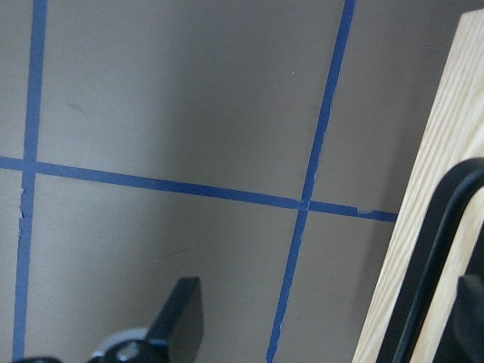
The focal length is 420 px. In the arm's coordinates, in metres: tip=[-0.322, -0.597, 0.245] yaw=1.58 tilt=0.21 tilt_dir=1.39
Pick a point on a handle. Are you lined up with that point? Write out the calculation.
Handle: pixel (435, 240)
Going straight down, the gripper lands at: (261, 164)
Offset right in the picture: about 0.033 m
Offset up in the picture: about 0.022 m (as if seen from straight overhead; perspective puts the point's pixel below the landing spot)
Picture right, in the arm's axes = (cos(yaw), sin(yaw)) = (cos(1.58), sin(1.58)) = (-0.009, 1.000)
Picture up, in the arm's axes = (-sin(yaw), cos(yaw)) = (-1.000, -0.009)
Move = offset right * picture right + offset up * picture up = 0.033 * (-0.009, 1.000) + 0.022 * (-1.000, -0.009) = (-0.022, 0.033) m
Goal = tip + move = (-0.322, -0.597) + (-0.022, 0.033) = (-0.344, -0.564) m
Length of the move = sqrt((-0.022)^2 + 0.033^2) = 0.040 m
Lined up (within 0.02 m)? 0.040 >= 0.02, so no
